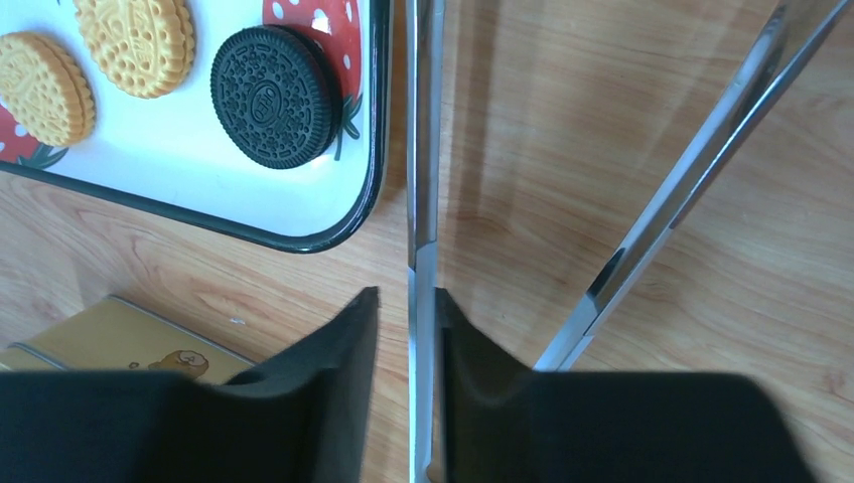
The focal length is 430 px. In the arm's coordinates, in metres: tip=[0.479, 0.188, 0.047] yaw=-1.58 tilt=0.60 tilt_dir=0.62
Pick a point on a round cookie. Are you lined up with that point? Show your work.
Round cookie: at (45, 93)
Going straight down, the gripper lands at: (409, 291)
Offset right in the picture ≈ -0.168 m
Offset up in the picture ≈ 0.063 m
Picture right, in the arm's axes = (cos(yaw), sin(yaw)) = (cos(-1.58), sin(-1.58)) = (-0.009, -1.000)
Picture up, in the arm's axes = (-sin(yaw), cos(yaw)) = (1.000, -0.009)
Move = offset right * picture right + offset up * picture up = -0.168 * (-0.009, -1.000) + 0.063 * (1.000, -0.009) = (0.065, 0.167) m
Goal = tip + move = (0.479, 0.188) + (0.065, 0.167) = (0.544, 0.355) m
Distance to move = sqrt(0.065^2 + 0.167^2) = 0.179 m
Lined up (within 0.02 m)? 0.179 >= 0.02, so no
